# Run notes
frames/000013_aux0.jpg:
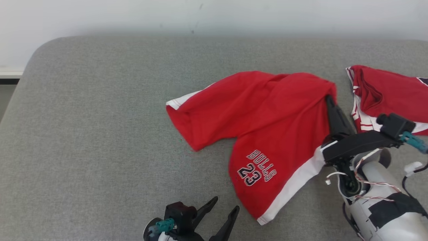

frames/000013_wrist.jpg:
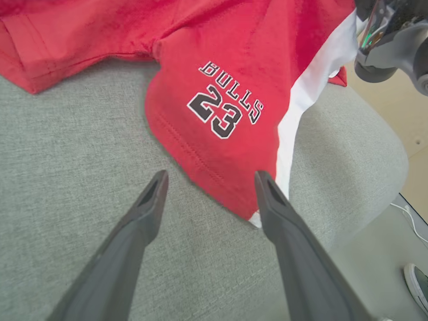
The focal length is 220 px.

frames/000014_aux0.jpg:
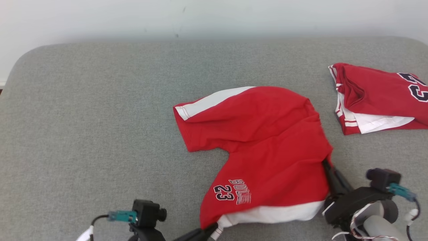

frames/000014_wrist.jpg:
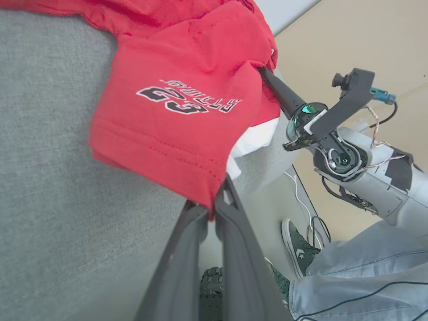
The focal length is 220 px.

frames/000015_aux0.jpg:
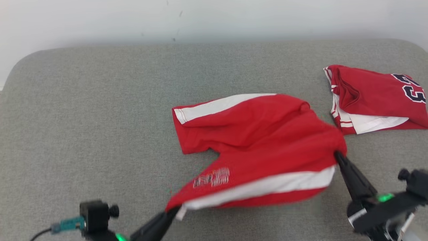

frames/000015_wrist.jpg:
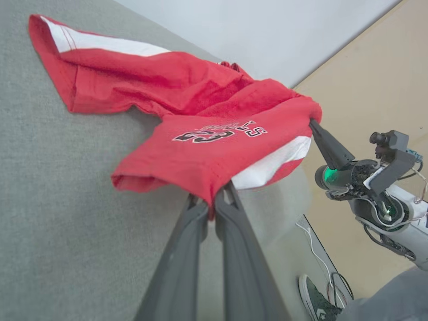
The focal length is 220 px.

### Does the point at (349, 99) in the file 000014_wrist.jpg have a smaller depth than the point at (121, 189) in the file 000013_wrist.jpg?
no

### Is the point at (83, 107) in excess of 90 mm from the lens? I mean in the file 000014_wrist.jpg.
yes

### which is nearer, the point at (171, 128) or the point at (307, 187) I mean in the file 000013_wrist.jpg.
point at (171, 128)

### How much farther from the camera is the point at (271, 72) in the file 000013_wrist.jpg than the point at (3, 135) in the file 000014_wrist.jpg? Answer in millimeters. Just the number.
66

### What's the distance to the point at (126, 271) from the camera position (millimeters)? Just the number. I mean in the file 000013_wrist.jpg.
63

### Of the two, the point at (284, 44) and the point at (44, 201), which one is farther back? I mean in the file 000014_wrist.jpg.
point at (284, 44)

